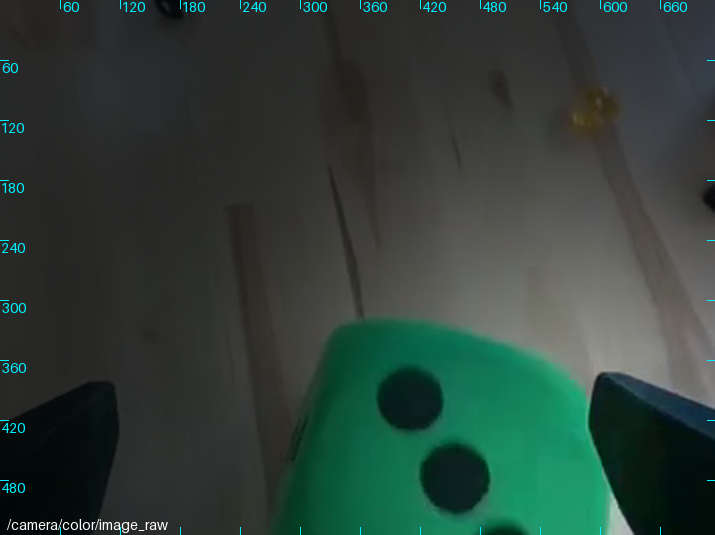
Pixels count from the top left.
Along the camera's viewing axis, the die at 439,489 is six inches out.
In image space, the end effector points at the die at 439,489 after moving down.
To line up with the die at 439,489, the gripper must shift right.
